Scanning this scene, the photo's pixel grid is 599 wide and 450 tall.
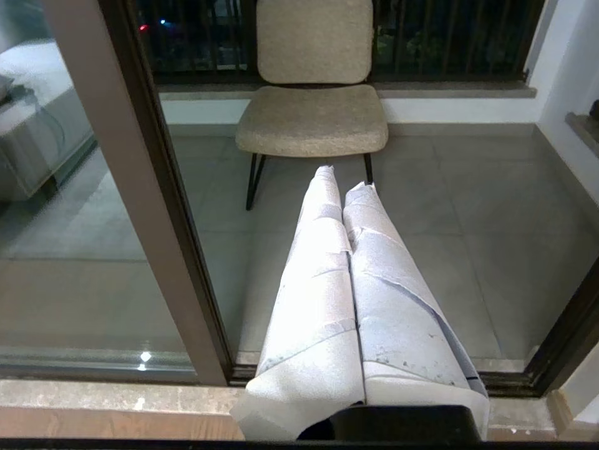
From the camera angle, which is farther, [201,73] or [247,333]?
[201,73]

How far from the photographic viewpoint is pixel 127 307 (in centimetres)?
109.9

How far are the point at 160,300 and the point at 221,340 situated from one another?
0.812ft

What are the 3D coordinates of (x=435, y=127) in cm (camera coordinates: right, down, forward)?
(77.0, -55.2, 230.1)

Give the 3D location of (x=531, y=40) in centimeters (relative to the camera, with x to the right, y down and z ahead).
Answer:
(119.0, -94.4, 206.8)

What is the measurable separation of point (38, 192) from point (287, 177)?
134.8cm

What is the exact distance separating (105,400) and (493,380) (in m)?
1.213

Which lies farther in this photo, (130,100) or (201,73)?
(201,73)

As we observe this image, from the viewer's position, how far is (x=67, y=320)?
46.47 inches

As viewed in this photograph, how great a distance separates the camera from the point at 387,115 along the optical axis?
231.5cm

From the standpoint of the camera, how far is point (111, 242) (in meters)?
0.922

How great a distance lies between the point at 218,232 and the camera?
184.9cm

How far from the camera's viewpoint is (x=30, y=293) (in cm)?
109.7

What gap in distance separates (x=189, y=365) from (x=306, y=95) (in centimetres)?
131.2

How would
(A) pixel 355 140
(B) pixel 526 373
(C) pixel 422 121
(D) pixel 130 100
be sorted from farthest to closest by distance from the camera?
(C) pixel 422 121 → (A) pixel 355 140 → (B) pixel 526 373 → (D) pixel 130 100

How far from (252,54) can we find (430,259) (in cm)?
149.9

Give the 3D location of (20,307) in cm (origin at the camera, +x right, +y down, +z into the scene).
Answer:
(-79.1, 23.5, 115.4)

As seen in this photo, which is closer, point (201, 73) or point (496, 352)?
point (496, 352)

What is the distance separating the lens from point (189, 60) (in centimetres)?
234.8

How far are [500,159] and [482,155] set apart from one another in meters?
0.093

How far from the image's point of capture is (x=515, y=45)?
82.78 inches

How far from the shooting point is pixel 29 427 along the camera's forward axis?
4.075 feet

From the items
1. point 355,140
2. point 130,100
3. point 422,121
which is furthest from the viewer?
point 422,121
